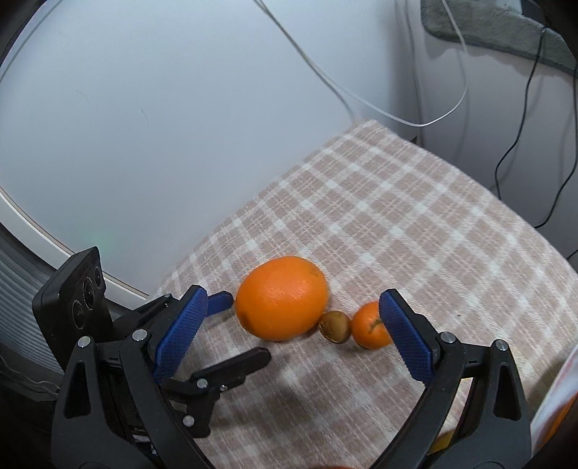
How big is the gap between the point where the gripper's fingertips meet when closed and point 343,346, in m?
0.08

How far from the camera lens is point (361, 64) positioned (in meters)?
0.25

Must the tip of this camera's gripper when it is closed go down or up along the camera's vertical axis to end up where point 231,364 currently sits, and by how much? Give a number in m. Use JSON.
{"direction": "down", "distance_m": 0.049}

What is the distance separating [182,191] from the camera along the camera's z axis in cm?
24.5

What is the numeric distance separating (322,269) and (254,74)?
0.22 m

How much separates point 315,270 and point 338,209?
0.307 feet

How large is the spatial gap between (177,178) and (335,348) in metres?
0.24

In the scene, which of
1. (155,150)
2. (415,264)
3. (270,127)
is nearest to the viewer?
(415,264)

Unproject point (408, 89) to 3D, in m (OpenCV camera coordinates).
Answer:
(0.226, -0.268, 0.323)

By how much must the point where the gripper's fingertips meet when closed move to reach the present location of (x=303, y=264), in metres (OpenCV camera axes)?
(0.008, -0.009, 0.037)

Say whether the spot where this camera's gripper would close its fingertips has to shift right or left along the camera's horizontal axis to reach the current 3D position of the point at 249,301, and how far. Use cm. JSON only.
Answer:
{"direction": "left", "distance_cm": 3.2}

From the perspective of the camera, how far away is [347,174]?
257mm

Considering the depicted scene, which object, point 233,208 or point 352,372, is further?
point 233,208

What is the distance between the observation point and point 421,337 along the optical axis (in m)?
0.07

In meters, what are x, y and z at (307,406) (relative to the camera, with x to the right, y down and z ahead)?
(0.013, 0.145, 0.136)

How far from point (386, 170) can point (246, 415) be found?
298 millimetres

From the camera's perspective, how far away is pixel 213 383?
0.345ft

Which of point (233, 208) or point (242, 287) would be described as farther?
point (233, 208)

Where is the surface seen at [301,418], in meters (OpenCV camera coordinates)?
(0.008, 0.155, 0.131)

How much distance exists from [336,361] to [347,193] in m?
0.17

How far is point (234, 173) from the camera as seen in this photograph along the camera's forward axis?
0.27 metres

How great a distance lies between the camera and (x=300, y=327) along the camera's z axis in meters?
0.15

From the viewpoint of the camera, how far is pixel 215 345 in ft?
0.65

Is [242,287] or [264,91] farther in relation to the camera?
[264,91]

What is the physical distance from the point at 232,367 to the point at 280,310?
0.05m

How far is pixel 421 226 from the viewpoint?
18.6cm

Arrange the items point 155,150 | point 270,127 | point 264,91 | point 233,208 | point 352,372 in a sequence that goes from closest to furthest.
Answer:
point 352,372 < point 155,150 < point 264,91 < point 270,127 < point 233,208
